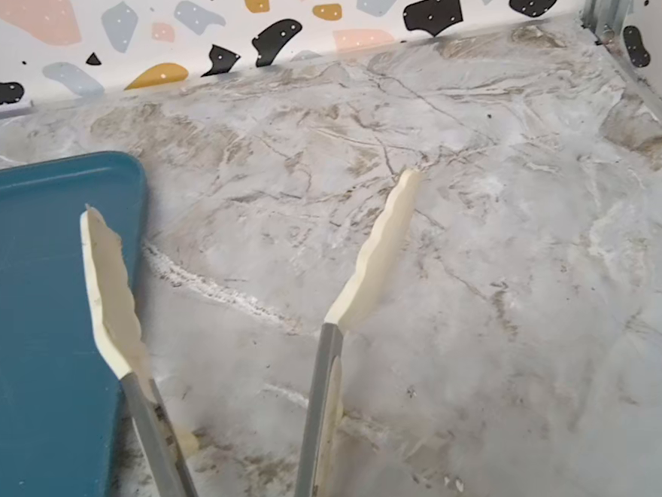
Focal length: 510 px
How far off is the spot at x=508, y=335 from whoever took this picture? A rough figure will do.
Answer:
0.26 metres.
What depth would a depth sensor at the camera report for the spot at x=191, y=137? A rough figure will do.
Answer:
0.41 metres.
From the camera, how far is the spot at x=593, y=13? A rough figure will do.
Answer:
0.46 metres.
